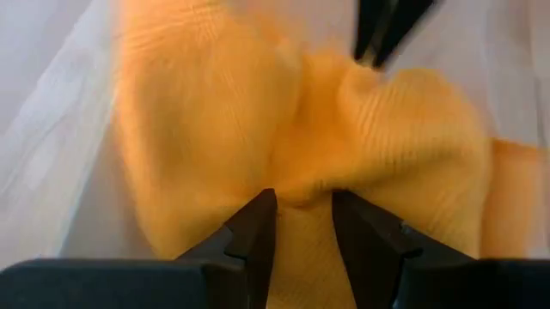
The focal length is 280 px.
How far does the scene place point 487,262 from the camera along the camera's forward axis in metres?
0.037

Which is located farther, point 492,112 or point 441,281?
point 492,112

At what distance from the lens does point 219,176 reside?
11.2 centimetres

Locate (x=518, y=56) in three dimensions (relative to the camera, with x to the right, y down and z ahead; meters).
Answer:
(0.150, -0.063, 0.171)

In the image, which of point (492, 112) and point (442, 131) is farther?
point (492, 112)

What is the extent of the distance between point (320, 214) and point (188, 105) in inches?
2.73

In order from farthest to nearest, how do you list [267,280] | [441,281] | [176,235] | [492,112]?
[492,112] → [176,235] → [267,280] → [441,281]

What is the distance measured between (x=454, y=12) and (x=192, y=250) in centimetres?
22.3

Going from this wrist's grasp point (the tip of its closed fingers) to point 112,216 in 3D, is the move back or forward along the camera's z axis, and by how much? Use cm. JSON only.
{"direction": "forward", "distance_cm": 4.9}

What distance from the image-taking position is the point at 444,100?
95 mm

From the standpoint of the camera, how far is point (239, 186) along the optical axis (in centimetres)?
11.2

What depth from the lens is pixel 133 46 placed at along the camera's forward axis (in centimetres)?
11.4

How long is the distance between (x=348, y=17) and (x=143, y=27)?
13.8 centimetres

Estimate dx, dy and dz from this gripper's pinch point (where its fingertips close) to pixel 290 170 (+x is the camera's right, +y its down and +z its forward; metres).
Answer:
(-0.005, -0.014, 0.004)

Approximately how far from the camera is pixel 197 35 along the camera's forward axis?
0.117m

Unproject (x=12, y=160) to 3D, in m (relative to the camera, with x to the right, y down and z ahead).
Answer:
(-0.172, 0.002, 0.180)

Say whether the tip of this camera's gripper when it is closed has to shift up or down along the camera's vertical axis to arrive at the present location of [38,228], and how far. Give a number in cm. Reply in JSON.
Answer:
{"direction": "down", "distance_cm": 2.2}

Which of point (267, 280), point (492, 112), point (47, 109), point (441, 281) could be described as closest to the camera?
point (441, 281)

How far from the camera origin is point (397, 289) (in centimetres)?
5.9

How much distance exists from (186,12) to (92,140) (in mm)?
115

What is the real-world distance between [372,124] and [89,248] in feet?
0.525

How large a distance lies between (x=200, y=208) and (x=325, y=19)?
0.159 meters

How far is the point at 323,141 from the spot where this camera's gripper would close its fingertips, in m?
0.027

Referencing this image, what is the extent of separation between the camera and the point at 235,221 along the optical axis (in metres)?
0.077

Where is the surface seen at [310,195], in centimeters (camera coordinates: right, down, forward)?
(1.2, 1.4, 10.4)

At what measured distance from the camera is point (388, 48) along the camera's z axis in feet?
0.255

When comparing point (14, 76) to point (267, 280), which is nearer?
point (267, 280)
